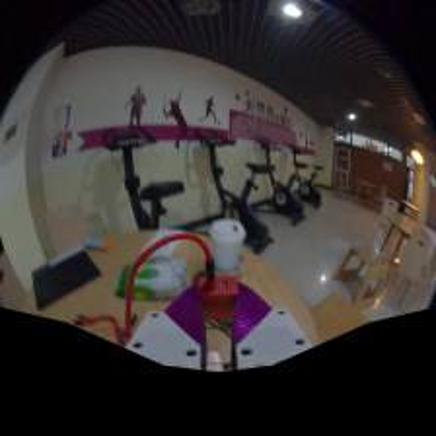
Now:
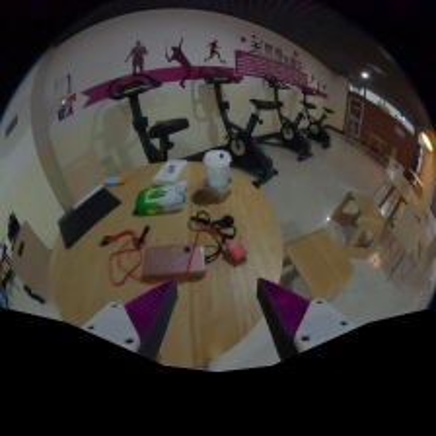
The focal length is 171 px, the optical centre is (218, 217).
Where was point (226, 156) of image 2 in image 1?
[240, 229]
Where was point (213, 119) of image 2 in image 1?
[205, 186]
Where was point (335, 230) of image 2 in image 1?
[339, 289]
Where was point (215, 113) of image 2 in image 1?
[208, 180]
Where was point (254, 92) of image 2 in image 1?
[246, 156]
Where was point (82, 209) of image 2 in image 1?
[58, 269]
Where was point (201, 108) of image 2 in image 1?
[194, 173]
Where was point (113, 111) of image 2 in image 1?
[106, 164]
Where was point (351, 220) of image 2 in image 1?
[353, 275]
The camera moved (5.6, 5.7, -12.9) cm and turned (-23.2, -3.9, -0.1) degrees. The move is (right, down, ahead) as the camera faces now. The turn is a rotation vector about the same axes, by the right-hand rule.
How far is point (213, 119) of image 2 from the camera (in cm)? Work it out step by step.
In image 1: (205, 186)
Lens distortion: too large to triangulate
Depth by eye ≈ 225.6 cm
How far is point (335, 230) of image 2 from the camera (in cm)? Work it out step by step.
In image 1: (339, 289)
Lens distortion: too large to triangulate
Depth by eye ≈ 150.3 cm
